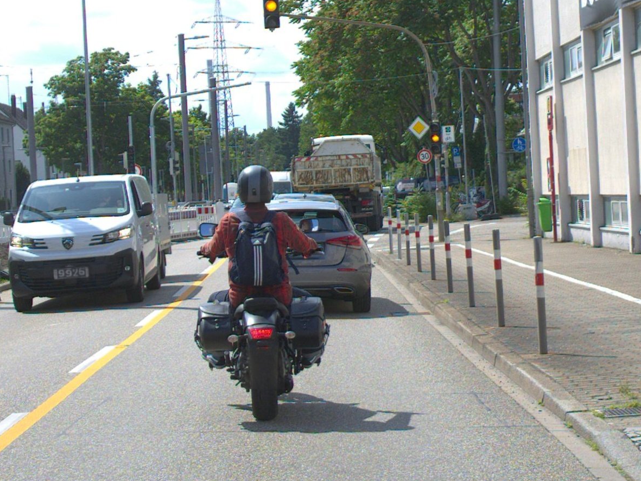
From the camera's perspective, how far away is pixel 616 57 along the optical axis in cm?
3613

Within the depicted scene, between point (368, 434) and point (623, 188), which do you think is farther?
point (623, 188)

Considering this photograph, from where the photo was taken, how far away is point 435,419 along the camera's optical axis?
1202 cm

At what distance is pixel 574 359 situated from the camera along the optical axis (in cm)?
1507

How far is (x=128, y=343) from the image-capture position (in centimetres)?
1918

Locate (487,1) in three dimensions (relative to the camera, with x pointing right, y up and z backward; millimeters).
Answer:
(6790, 9694, -75687)

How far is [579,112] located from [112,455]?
31.0 m

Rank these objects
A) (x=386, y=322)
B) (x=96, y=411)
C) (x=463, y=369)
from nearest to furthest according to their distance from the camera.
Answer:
1. (x=96, y=411)
2. (x=463, y=369)
3. (x=386, y=322)

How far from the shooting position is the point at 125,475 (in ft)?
32.5

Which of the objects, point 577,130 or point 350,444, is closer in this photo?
point 350,444

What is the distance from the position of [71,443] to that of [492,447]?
8.53 ft

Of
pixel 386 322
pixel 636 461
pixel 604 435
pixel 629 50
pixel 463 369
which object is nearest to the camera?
pixel 636 461

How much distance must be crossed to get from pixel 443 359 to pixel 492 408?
4.00 m

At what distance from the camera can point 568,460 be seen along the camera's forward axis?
401 inches

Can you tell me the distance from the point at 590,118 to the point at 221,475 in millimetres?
30097

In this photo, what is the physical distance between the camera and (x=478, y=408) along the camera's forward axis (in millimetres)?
12684

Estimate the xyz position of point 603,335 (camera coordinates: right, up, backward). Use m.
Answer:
(2.59, -0.86, -17.03)

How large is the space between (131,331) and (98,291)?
5539 millimetres

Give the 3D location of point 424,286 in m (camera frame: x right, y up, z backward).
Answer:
(1.56, -0.69, -27.92)

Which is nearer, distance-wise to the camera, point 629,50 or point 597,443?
point 597,443

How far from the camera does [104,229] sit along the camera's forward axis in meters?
26.8

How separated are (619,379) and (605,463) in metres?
3.25

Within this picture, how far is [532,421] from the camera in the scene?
39.0 feet
